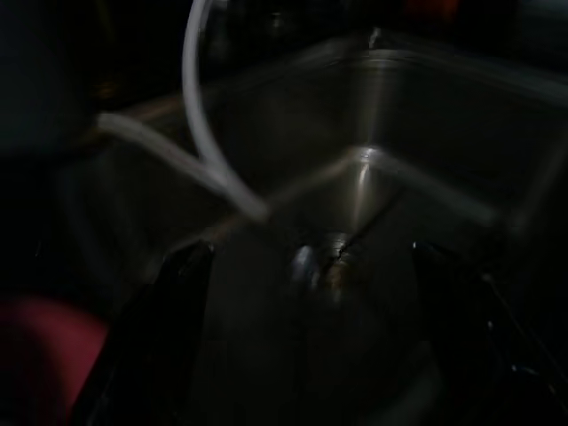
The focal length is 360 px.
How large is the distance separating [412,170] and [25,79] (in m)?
0.530

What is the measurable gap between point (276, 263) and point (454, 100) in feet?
1.144

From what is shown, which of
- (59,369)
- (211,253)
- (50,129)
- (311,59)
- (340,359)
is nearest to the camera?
(211,253)

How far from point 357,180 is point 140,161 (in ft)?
1.193

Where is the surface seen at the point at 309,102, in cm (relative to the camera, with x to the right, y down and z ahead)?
(3.5, -15.7, 53.2)

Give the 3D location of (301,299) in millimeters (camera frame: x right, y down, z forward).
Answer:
(20, 117, 464)

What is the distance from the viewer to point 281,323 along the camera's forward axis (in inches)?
17.17

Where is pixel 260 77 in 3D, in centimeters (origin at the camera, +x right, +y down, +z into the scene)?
(-3.3, -17.3, 47.5)

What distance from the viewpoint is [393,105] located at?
581 mm

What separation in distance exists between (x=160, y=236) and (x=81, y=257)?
22.0 cm

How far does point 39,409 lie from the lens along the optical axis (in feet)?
0.487

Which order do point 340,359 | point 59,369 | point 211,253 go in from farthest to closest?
point 340,359 → point 59,369 → point 211,253

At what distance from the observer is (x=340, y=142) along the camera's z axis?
0.616 m

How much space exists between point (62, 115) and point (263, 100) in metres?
0.243

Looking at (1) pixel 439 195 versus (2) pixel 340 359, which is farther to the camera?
(1) pixel 439 195

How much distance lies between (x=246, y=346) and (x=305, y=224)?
0.212 meters

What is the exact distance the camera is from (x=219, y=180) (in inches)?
12.80

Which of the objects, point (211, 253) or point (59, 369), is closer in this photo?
point (211, 253)

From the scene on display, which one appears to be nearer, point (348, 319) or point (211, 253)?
point (211, 253)

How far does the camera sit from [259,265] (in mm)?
497

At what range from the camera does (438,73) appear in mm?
524

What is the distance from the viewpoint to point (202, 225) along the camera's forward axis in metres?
0.502

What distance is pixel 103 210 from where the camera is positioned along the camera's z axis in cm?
35.2
